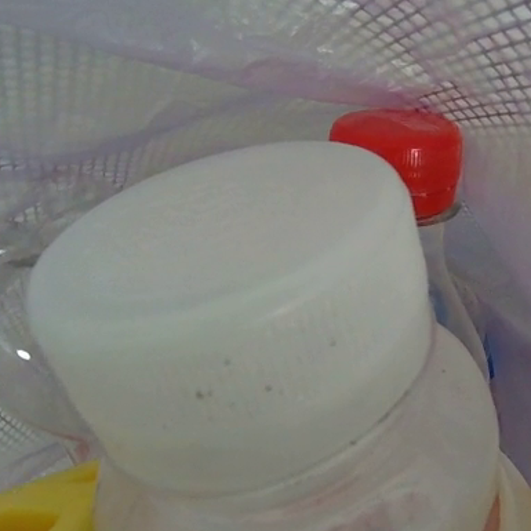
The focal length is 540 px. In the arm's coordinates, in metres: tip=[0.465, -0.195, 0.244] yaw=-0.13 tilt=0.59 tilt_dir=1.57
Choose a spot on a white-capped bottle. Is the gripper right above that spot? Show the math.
White-capped bottle: pixel (232, 342)
Going straight down, the gripper lands at: (351, 479)
Offset right in the picture ≈ -0.008 m
Offset up in the picture ≈ 0.023 m
Picture right, in the arm's axes = (cos(yaw), sin(yaw)) = (cos(-0.13), sin(-0.13)) = (0.992, -0.130)
Picture up, in the arm's axes = (-sin(yaw), cos(yaw)) = (0.130, 0.992)
Move = offset right * picture right + offset up * picture up = -0.008 * (0.992, -0.130) + 0.023 * (0.130, 0.992) = (-0.005, 0.024) m
Goal = tip + move = (0.465, -0.195) + (-0.005, 0.024) = (0.460, -0.171) m
Distance to move = sqrt((-0.005)^2 + 0.024^2) = 0.025 m
Lined up (within 0.02 m)? 0.025 >= 0.02, so no
